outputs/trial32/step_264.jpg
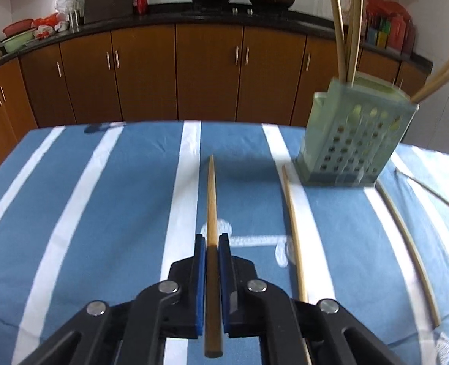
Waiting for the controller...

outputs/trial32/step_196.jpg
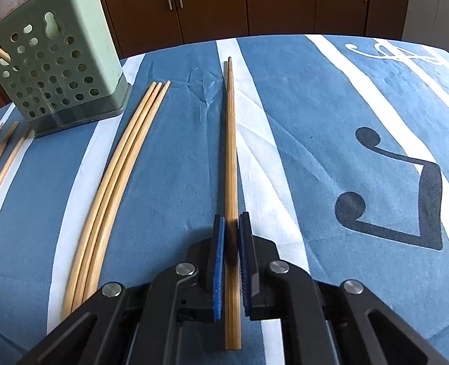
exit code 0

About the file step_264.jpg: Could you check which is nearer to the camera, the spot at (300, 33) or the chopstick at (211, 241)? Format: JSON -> {"estimate": "chopstick at (211, 241)"}
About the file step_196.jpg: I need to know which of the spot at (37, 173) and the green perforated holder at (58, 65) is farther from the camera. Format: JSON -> {"estimate": "spot at (37, 173)"}
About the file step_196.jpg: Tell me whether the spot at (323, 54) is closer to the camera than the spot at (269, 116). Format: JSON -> {"estimate": false}
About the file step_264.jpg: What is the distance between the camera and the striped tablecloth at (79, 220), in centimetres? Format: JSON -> {"estimate_cm": 21.4}
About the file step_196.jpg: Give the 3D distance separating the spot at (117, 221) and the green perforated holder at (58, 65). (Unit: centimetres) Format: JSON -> {"estimate_cm": 14.5}
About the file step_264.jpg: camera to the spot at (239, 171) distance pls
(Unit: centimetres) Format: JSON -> {"estimate_cm": 29.3}
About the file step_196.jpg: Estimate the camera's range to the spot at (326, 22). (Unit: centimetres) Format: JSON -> {"estimate_cm": 108.0}
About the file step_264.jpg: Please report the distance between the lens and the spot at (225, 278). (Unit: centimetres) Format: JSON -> {"estimate_cm": 8.1}
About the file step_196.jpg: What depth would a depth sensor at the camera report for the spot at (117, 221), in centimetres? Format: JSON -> {"estimate_cm": 13.8}
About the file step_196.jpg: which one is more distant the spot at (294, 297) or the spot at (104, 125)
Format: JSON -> {"estimate": "spot at (104, 125)"}
